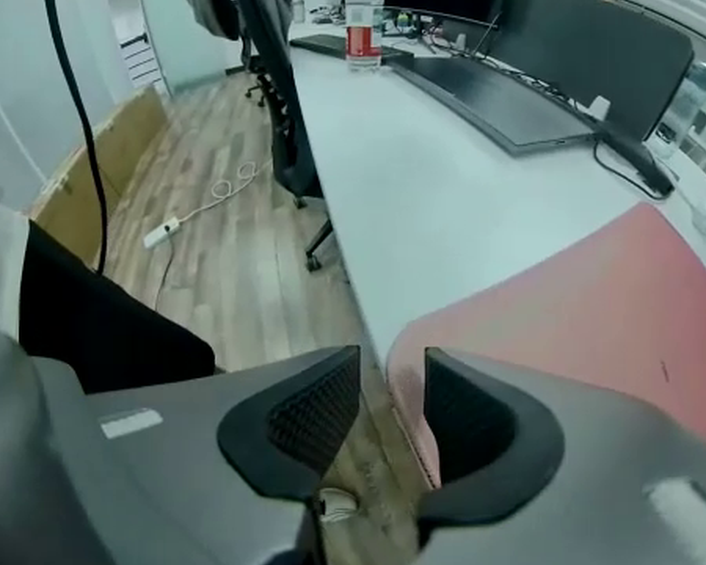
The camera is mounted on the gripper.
Do you have the mat in sight? yes
is pixel <487, 331> nearer to camera compared to pixel <204, 226> yes
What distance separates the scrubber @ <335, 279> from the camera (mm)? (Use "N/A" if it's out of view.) N/A
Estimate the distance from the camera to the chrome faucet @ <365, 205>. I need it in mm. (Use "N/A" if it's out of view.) N/A
